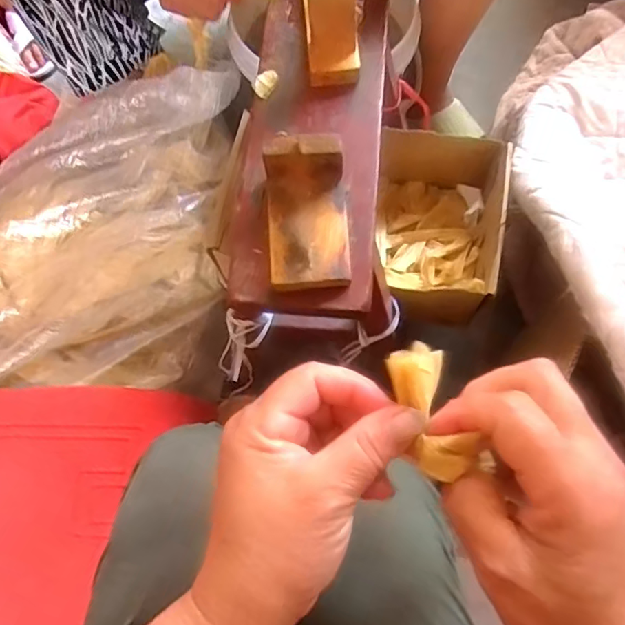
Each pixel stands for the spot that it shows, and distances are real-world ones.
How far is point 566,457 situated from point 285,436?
0.109 m

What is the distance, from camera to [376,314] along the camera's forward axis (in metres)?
0.603

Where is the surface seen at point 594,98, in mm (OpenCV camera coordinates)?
(390, -295, 758)

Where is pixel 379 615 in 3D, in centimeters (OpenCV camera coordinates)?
(3.9, 17.4, 31.5)

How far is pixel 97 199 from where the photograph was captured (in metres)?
0.748

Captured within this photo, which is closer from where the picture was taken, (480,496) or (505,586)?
(505,586)

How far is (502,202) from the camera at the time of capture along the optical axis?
0.637 metres

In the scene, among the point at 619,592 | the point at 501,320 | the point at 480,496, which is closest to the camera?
the point at 619,592

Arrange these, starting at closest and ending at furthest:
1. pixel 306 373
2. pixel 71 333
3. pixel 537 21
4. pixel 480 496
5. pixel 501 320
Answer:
1. pixel 480 496
2. pixel 306 373
3. pixel 71 333
4. pixel 501 320
5. pixel 537 21

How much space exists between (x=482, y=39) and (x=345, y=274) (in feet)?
2.784

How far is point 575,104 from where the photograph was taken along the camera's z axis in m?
0.758

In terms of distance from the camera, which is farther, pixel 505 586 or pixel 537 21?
pixel 537 21

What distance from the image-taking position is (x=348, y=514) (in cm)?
22.2

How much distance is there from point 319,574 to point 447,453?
69 mm

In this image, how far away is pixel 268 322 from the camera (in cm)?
64.1

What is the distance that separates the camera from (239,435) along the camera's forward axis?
0.232 m

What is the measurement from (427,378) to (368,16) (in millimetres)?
441

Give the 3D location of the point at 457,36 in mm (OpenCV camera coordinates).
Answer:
(221, -421, 835)

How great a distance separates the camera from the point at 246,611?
210 mm

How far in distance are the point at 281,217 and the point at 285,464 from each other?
10.25 inches

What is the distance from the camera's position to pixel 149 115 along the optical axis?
78.3 centimetres

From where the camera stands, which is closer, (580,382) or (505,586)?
(505,586)

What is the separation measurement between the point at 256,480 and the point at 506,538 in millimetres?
97
